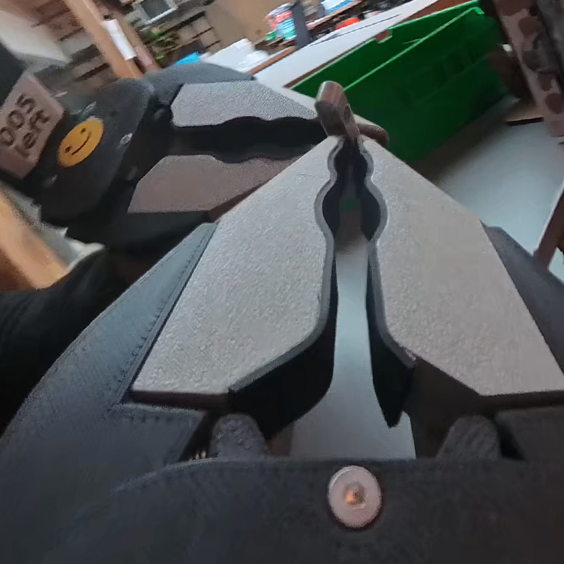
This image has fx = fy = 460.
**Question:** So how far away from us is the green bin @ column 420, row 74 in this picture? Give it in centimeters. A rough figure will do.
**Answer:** 39 cm

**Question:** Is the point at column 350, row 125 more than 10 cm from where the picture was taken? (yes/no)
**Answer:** yes

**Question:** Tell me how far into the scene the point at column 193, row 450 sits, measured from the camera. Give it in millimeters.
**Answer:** 67 mm

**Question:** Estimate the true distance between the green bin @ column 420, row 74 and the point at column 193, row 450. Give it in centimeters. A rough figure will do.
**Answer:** 41 cm

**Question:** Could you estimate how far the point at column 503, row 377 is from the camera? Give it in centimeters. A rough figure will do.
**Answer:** 7 cm

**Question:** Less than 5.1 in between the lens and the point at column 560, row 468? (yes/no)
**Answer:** yes

